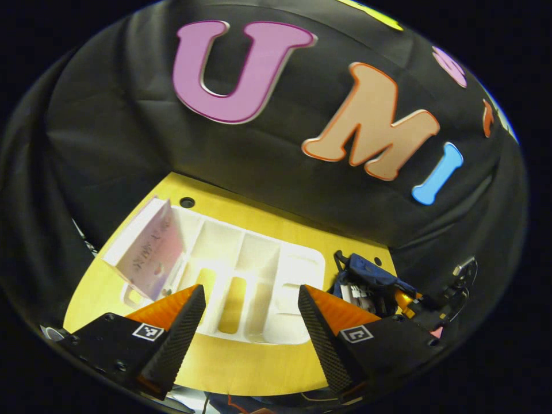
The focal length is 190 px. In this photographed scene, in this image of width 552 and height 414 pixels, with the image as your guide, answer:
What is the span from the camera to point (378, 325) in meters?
0.066

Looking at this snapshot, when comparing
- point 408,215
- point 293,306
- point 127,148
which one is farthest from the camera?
point 408,215

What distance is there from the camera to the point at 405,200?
20.85 inches

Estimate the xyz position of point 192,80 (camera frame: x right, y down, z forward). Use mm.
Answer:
(-174, -323, 285)

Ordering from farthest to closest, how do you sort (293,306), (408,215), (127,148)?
(408,215) > (127,148) > (293,306)

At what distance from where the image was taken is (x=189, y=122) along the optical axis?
386mm

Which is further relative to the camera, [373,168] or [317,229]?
[317,229]

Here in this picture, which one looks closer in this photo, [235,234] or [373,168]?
[235,234]

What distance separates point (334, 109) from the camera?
32.3 cm

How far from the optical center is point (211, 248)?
382mm

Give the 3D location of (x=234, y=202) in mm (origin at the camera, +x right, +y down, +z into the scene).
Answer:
(-153, -18, 664)

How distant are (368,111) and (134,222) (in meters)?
0.482

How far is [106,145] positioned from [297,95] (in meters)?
0.573

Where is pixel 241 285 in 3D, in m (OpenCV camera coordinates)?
(-0.085, 0.233, 0.434)

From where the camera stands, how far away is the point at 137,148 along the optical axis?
0.449m

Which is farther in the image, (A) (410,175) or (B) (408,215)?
(B) (408,215)

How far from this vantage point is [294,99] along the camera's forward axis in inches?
12.54

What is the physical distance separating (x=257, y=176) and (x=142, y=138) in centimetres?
40.1

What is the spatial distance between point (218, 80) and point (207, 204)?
0.457 meters

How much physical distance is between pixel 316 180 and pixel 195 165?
375mm

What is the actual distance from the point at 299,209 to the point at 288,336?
458 millimetres

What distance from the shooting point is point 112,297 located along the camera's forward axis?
0.249 m

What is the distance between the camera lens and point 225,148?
1.487 feet
